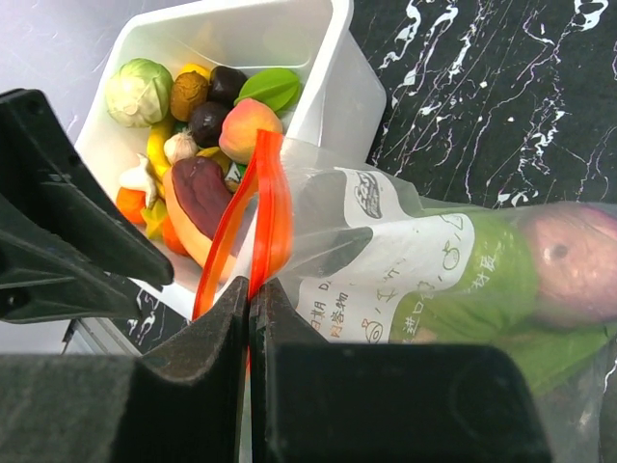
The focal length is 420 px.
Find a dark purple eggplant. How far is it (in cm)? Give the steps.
Location: (210, 113)
Endpoints: (199, 146), (213, 102)
Apparent span = sqrt((213 - 199)^2 + (146 - 102)^2) = 46 px
Real span: about 6.0 cm
Distance from the camera = focal length * real span / apparent span = 420 * 6.0 / 46 = 54.8 cm
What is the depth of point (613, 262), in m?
0.258
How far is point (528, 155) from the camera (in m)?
0.355
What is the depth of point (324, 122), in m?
0.362
